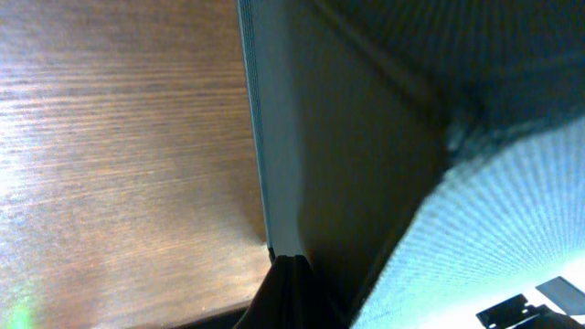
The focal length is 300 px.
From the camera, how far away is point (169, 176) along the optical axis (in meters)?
0.13

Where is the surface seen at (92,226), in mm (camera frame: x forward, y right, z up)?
(135, -92, -28)

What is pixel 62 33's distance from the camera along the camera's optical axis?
0.08 m

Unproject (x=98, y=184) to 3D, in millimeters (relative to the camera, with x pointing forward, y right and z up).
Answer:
(118, -78, -8)

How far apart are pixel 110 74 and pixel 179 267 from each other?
0.14 metres

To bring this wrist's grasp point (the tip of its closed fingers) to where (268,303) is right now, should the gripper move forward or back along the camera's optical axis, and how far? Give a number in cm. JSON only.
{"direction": "back", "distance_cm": 3.2}

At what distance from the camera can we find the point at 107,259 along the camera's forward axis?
0.16m

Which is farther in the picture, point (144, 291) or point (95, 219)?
point (144, 291)

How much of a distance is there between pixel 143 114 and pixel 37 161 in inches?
1.61

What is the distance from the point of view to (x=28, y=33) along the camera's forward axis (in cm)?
7.6

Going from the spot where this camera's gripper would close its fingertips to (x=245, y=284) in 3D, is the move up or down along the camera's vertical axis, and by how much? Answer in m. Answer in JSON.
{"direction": "down", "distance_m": 0.065}

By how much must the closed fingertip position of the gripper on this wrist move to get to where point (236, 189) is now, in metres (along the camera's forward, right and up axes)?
(0.054, -0.028, 0.022)

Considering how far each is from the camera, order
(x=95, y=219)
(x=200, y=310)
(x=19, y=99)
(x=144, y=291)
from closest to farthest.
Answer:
(x=19, y=99) → (x=95, y=219) → (x=144, y=291) → (x=200, y=310)

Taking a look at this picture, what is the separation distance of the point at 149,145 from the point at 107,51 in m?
0.04

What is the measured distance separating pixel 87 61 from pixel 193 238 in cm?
11.0

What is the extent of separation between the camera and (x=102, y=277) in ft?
0.55

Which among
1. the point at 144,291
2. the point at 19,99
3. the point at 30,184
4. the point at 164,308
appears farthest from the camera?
the point at 164,308

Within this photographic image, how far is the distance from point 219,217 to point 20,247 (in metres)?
0.09

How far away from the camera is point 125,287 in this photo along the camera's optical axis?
0.18 meters

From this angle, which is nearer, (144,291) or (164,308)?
(144,291)

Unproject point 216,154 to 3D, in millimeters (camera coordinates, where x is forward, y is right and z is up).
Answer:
(128, -33, 4)

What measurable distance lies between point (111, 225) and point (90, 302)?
85 mm

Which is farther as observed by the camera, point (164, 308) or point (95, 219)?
point (164, 308)

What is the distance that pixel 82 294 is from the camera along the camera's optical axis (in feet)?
0.57

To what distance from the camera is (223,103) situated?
110mm

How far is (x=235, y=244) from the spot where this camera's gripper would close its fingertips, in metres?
0.10

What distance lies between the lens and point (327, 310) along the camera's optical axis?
6.1 cm
